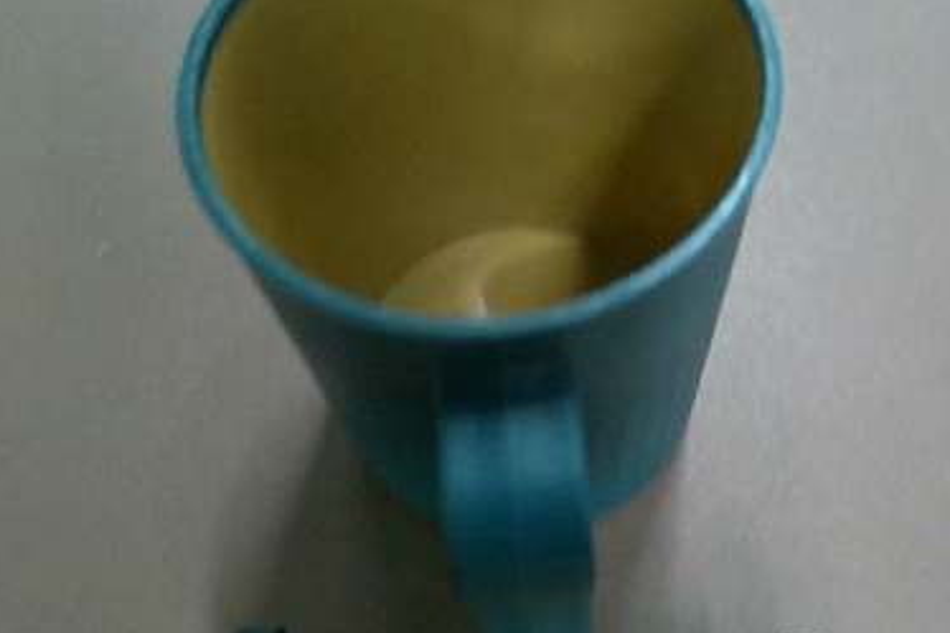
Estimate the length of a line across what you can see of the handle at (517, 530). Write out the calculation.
Real size ~ 1.7 cm
Opposite edges: (445, 538), (589, 524)
Size in pixels = sqrt((589 - 445)**2 + (538 - 524)**2) = 145 px
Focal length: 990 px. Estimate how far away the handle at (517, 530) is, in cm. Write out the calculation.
Depth = focal length * real size / size in pixels = 990 * 1.7 / 145 = 11.6 cm
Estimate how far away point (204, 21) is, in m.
0.13
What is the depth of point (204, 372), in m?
0.22
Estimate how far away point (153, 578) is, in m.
0.19
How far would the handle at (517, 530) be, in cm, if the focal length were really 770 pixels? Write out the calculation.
Depth = focal length * real size / size in pixels = 770 * 1.7 / 145 = 9.0 cm
